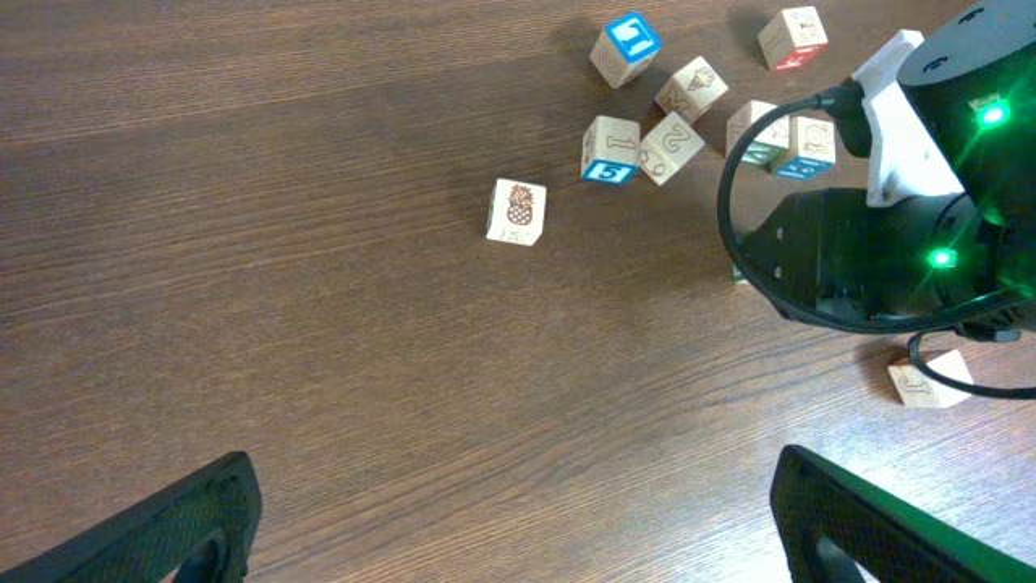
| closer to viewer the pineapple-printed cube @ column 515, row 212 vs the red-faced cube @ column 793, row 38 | the pineapple-printed cube |
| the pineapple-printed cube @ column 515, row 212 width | 0.032 meters |
